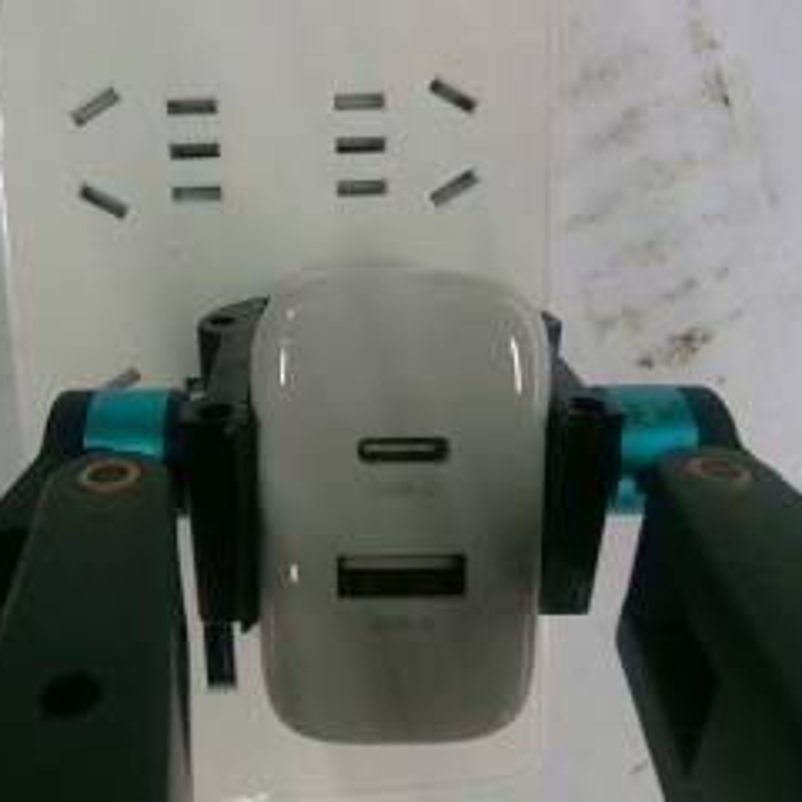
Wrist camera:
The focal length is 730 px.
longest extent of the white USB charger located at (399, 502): 2 in.
